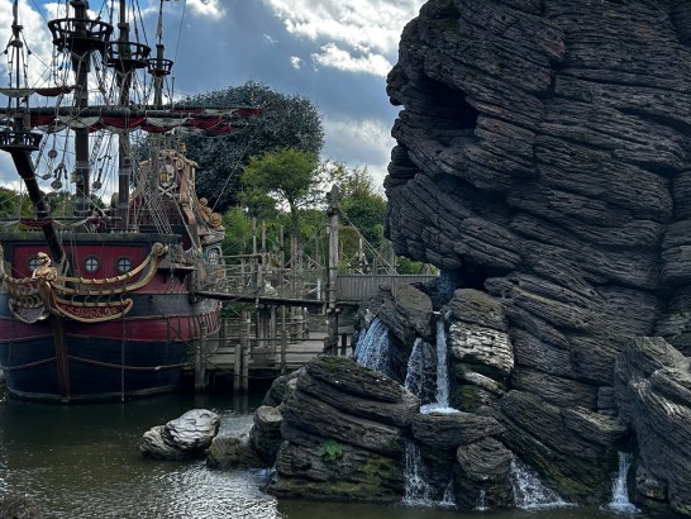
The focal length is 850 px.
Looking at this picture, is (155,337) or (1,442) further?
(155,337)

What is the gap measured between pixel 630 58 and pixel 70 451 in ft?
61.6

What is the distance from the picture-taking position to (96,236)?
3232 centimetres

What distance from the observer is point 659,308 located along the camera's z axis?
22.7 meters

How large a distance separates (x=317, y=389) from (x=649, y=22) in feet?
45.6

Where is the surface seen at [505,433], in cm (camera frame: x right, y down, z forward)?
(361, 392, 1915)

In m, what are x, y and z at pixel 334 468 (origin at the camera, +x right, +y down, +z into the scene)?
(-0.24, 4.62, 18.77)

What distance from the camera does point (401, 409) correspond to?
1929 centimetres

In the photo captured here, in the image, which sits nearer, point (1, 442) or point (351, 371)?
point (351, 371)

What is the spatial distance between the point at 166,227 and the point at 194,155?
3288cm

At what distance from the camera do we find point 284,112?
235ft

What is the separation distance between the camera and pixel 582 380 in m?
21.3

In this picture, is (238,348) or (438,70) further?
(238,348)

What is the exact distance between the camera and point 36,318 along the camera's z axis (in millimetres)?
30373

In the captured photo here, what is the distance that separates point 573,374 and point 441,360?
3.56 meters

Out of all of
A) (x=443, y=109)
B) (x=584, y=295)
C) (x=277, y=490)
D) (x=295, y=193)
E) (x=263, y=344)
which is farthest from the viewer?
(x=295, y=193)

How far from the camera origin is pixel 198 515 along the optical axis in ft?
57.4

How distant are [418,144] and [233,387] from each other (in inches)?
517

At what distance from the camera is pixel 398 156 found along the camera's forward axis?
29639mm

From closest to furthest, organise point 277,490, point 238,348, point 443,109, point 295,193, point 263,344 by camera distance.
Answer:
1. point 277,490
2. point 443,109
3. point 238,348
4. point 263,344
5. point 295,193

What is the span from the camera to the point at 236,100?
73300 mm

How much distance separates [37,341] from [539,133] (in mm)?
19096

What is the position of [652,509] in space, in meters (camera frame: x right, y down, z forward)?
(6.38, 5.20, 17.63)
